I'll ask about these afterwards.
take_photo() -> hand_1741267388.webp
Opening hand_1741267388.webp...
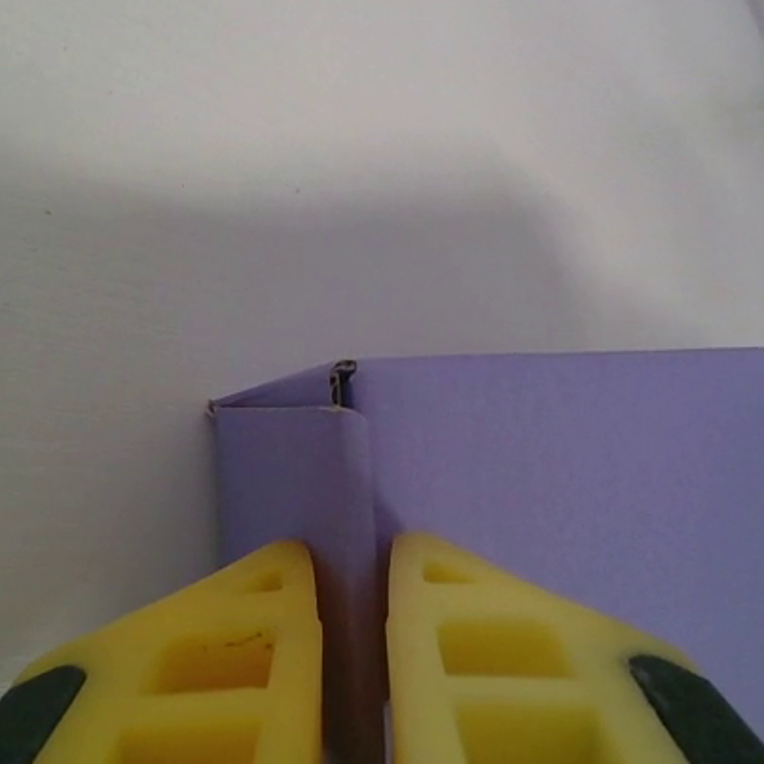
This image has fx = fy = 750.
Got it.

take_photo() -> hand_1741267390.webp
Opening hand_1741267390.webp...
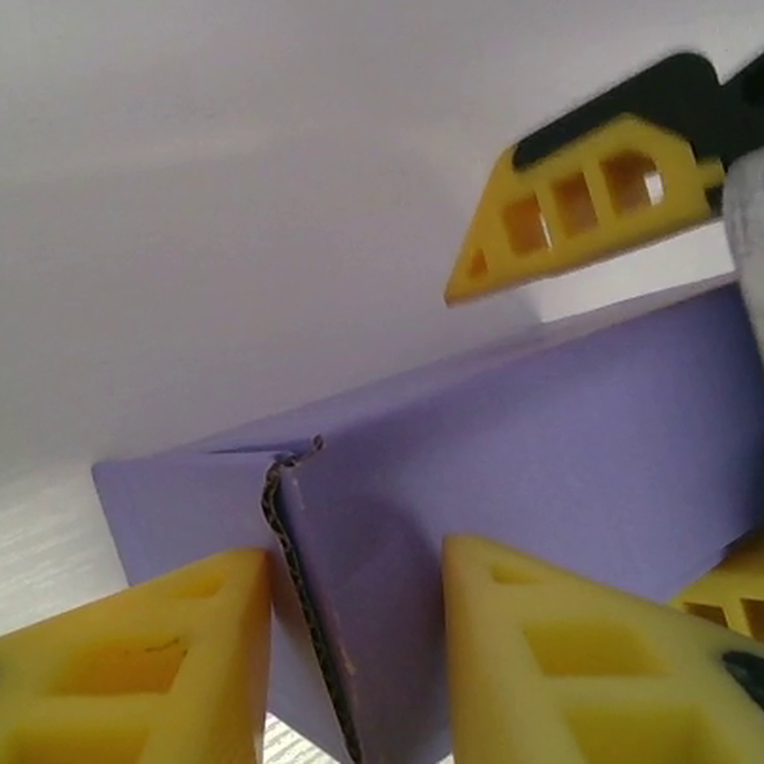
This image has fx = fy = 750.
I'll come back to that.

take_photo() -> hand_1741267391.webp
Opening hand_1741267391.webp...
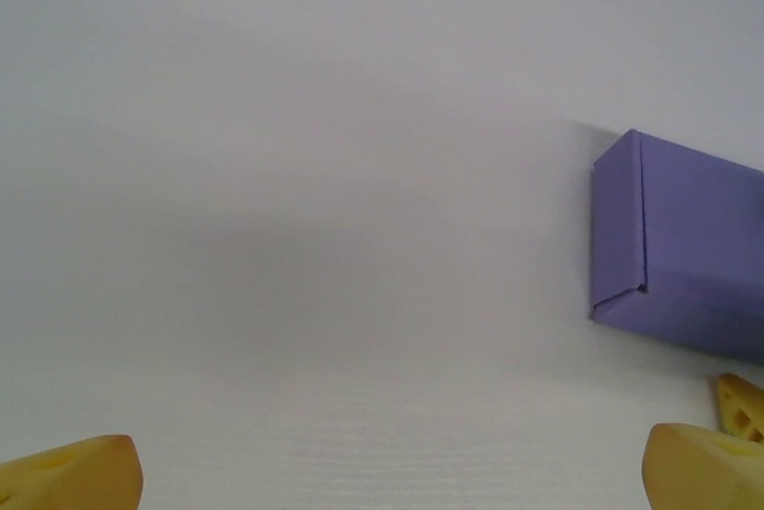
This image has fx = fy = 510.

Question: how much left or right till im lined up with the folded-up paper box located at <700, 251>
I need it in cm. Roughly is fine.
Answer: 17 centimeters to the right

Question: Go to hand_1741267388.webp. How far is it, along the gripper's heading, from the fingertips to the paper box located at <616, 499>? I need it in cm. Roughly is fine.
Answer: 2 centimeters

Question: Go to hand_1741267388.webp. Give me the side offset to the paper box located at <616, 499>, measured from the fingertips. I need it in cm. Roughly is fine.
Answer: 4 centimeters to the right

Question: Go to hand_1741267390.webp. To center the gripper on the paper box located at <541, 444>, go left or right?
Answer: Right

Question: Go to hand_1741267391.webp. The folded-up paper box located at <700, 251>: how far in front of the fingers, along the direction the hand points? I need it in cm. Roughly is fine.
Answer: 17 centimeters

